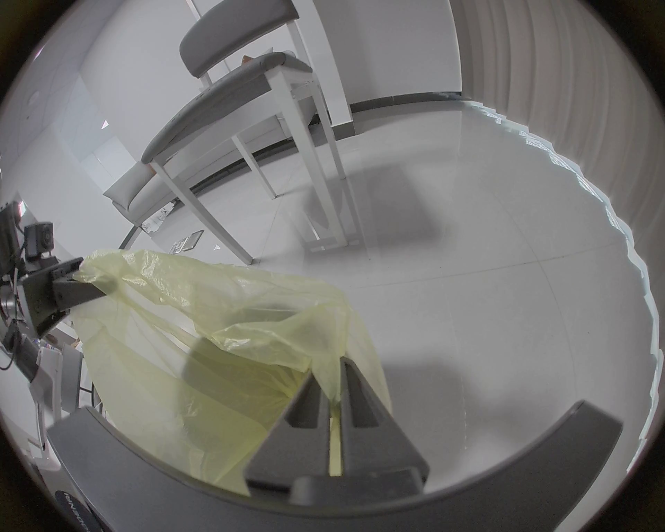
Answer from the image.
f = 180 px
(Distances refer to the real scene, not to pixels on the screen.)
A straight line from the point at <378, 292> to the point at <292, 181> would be 72.0 cm long.
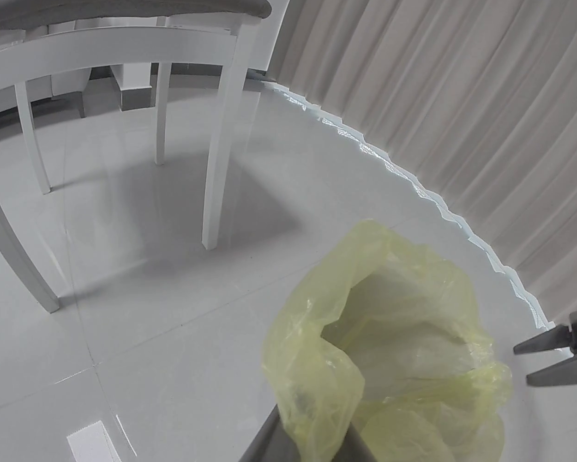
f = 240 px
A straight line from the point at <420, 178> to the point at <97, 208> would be 142.8 cm long.
